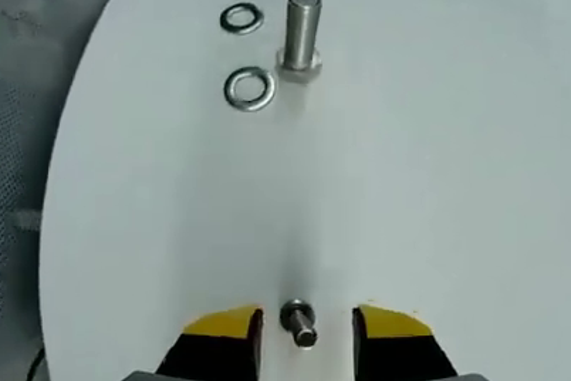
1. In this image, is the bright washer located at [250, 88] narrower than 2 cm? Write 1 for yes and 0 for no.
0
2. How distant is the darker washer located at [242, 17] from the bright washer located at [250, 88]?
A straight line from the bright washer located at [250, 88] to the darker washer located at [242, 17] would be 7.5 cm long.
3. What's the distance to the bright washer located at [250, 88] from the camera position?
The bright washer located at [250, 88] sits 20.6 cm from the camera.
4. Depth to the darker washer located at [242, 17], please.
From the viewpoint of this photo, the darker washer located at [242, 17] is 22.5 cm away.
